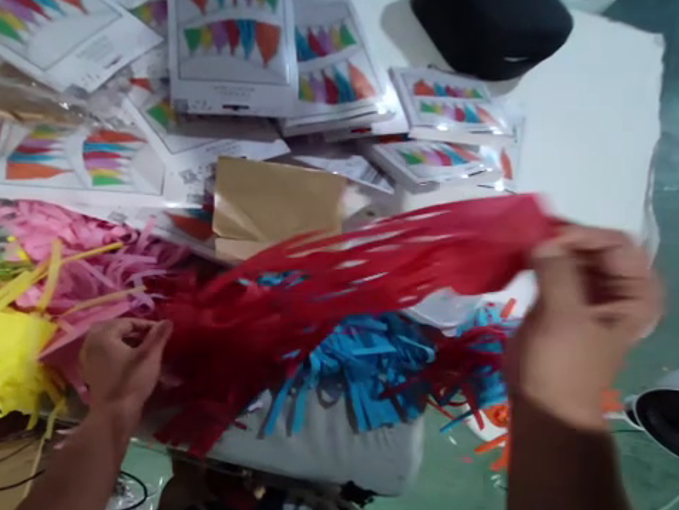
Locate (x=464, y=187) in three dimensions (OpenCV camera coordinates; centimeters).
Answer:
(16.4, -11.7, 68.1)

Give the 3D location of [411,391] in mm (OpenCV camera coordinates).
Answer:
(93, 236, 581)

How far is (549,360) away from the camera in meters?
0.263

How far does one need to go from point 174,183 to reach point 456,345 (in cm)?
44.6

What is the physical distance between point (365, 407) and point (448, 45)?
80.7 centimetres

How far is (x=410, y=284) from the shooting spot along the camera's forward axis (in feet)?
1.033

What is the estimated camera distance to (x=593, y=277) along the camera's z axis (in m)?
0.268

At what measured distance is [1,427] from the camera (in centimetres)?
47.1

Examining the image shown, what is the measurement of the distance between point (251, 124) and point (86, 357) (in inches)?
16.41

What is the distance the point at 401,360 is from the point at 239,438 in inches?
9.58

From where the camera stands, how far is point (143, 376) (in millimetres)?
350

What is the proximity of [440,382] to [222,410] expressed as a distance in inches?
11.30

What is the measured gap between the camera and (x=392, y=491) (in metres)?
0.523

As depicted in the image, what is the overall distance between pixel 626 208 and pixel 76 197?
2.778ft

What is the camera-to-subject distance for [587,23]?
3.356 feet

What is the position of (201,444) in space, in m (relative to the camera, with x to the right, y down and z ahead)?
(-0.159, 0.292, 0.468)

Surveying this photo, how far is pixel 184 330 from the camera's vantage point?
45.3 cm

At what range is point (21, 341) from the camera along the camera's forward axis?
1.361 ft
